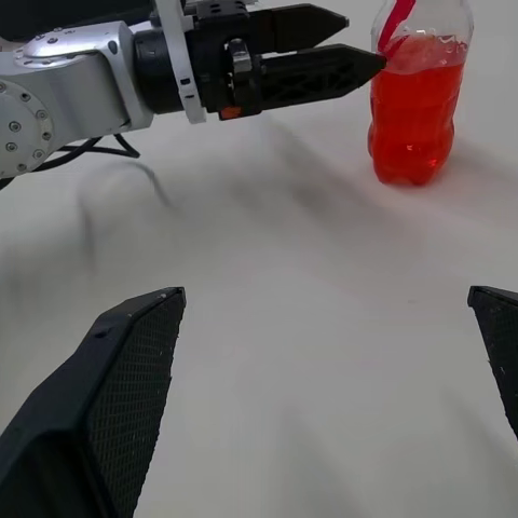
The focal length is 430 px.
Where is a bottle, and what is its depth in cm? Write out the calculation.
Location: (414, 91)
Endpoints: (370, 91), (459, 93)
Size in the image = sqrt((459 - 370)**2 + (93 - 91)**2) = 89 px
True size ~ 5.4 cm
Distance = focal length * true size / size in the image = 430 * 5.4 / 89 = 26.1 cm
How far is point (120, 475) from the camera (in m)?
0.067
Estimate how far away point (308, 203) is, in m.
0.308
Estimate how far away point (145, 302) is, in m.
0.088
